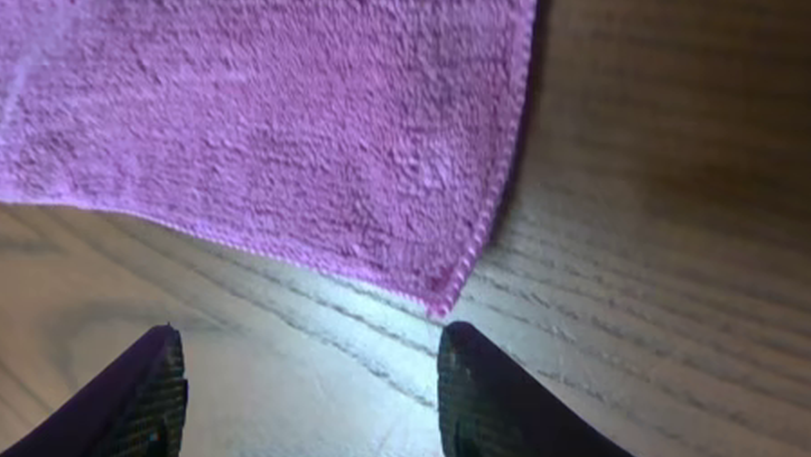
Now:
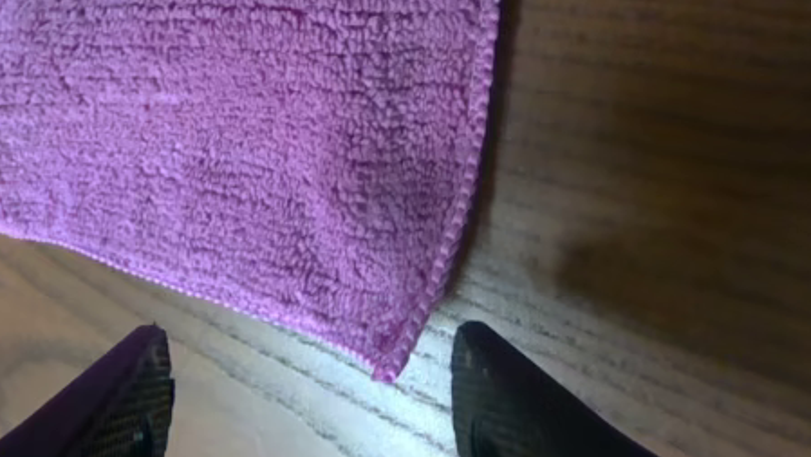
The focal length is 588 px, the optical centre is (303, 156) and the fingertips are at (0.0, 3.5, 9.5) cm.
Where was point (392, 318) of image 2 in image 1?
[443, 263]
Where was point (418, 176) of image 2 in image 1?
[464, 139]
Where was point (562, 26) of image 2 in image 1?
[591, 8]
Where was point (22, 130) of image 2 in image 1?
[97, 109]
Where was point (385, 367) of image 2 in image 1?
[439, 303]
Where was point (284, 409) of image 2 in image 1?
[340, 352]
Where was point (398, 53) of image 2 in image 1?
[448, 32]
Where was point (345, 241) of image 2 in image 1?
[399, 198]
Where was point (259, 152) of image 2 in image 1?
[318, 123]
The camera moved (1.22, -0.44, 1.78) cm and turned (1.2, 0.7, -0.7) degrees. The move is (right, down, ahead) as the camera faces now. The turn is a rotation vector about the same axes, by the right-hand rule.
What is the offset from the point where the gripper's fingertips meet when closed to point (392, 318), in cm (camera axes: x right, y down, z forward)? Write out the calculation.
Match in image 1: (443, 263)
Lens distortion: small
Corrected for the turn = (443, 263) rotated by (-1.2, -0.7, 0.7) degrees = (435, 277)
Shift in x = 435 - 392 = 43 px
Pixels from centre = 435 - 303 = 132 px
Depth = (focal length × move right - pixels from centre × move ahead) / shift = (588 × 1.22 - 132 × 1.78) / 43 = (717.36 - 234.96) / 43 = 482.4 / 43 = 11.2 cm
Right of the camera = (x - centre x) × depth / focal length = (392 - 303) × 11.2 / 588 = 1.7 cm
Down from the camera = (y - centre y) × depth / focal length = (318 - 156) × 11.2 / 588 = 3.1 cm
From the fingertips = (right, down, depth) - fingertips = (1.7, 3.1, 11.2) - (0.0, 3.5, 9.5) = (1.7, -0.4, 1.7) cm
Between the fingers? no
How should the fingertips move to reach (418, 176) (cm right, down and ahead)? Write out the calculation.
Match in image 1: (464, 139)
Lens distortion: small
Corrected for the turn = (464, 139) rotated by (-1.2, -0.7, 0.7) degrees = (456, 153)
Shift in x = 456 - 418 = 38 px
Pixels from centre = 456 - 303 = 153 px
Depth = (focal length × move right - pixels from centre × move ahead) / shift = (588 × 1.22 - 153 × 1.78) / 38 = (717.36 - 272.34) / 38 = 445.02 / 38 = 11.7 cm
Right of the camera = (x - centre x) × depth / focal length = (418 - 303) × 11.7 / 588 = 2.3 cm
Down from the camera = (y - centre y) × depth / focal length = (176 - 156) × 11.7 / 588 = 0.4 cm
From the fingertips = (right, down, depth) - fingertips = (2.3, 0.4, 11.7) - (0.0, 3.5, 9.5) = (2.3, -3.1, 2.2) cm
Between the fingers? no
